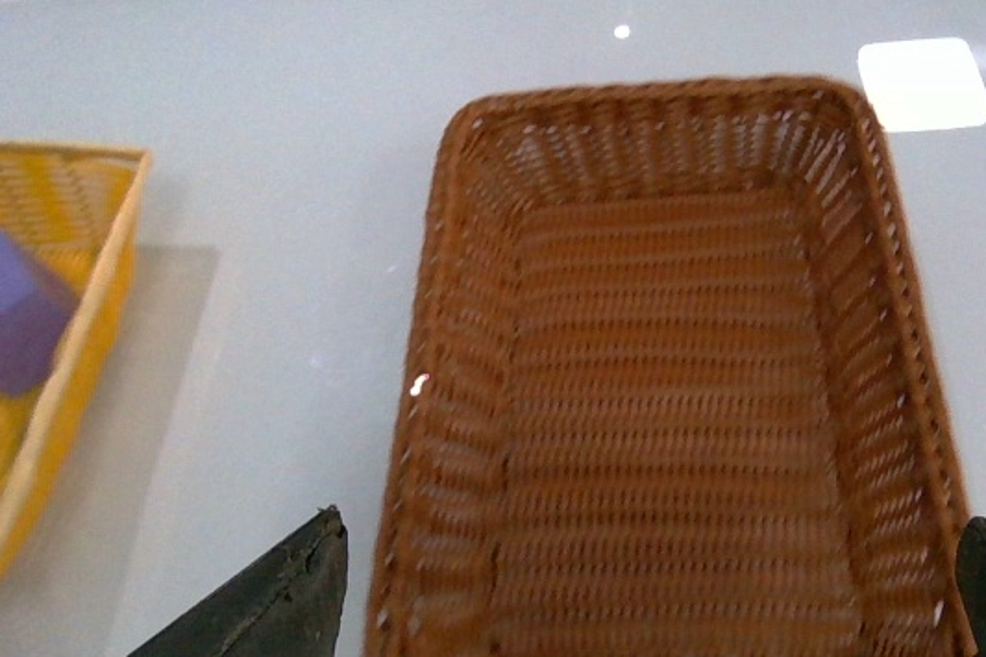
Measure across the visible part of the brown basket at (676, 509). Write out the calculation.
True size ≈ 24.5 cm
Edge pixels: (400, 414), (946, 414)
Apparent size = 946 − 400 = 546 px
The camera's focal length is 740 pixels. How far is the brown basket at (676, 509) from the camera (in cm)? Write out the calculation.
Depth = focal length × true size / apparent size = 740 × 24.5 / 546 = 33.2 cm
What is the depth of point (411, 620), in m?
0.31
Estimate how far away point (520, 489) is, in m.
0.38
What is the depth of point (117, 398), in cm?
41.9
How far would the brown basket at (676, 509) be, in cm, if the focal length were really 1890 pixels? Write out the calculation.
Depth = focal length × true size / apparent size = 1890 × 24.5 / 546 = 84.8 cm
